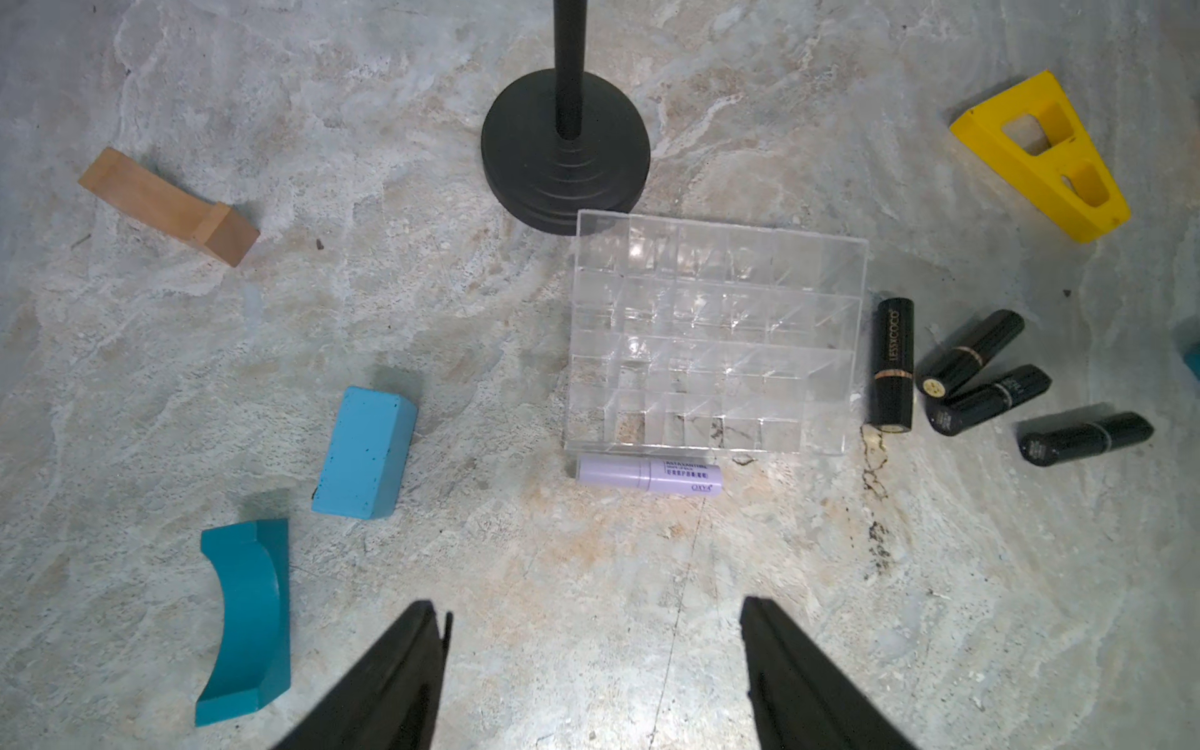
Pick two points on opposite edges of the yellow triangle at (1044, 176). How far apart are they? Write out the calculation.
Actual size ≈ 12.3 cm
Edges: (998, 94), (1082, 242)
Size in pixels = √((1082 − 998)² + (242 − 94)²) = 170 px
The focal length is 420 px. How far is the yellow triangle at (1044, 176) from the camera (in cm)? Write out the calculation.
Distance from the camera = focal length × actual size ÷ size in pixels = 420 × 12.3 ÷ 170 = 30.4 cm
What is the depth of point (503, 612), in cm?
21.9
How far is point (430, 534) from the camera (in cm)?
22.4
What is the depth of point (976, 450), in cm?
27.0
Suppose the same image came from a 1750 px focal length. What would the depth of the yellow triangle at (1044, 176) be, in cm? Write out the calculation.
Distance from the camera = focal length × actual size ÷ size in pixels = 1750 × 12.3 ÷ 170 = 126.6 cm
